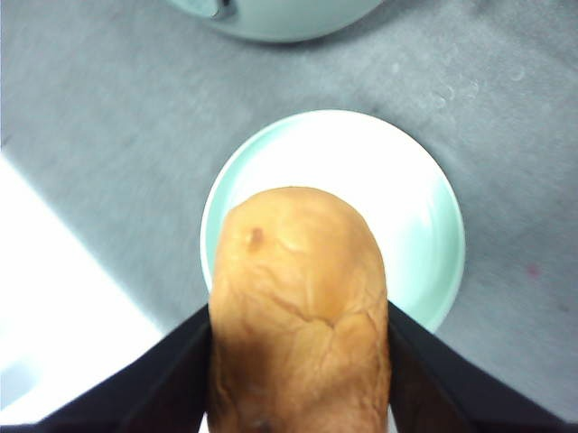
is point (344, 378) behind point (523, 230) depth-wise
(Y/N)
N

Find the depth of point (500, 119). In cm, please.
about 34.7 cm

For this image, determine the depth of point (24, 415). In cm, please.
about 31.8 cm

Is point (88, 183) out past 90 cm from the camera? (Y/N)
N

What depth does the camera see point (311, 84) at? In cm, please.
about 35.0 cm

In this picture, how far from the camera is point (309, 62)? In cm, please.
about 35.2 cm

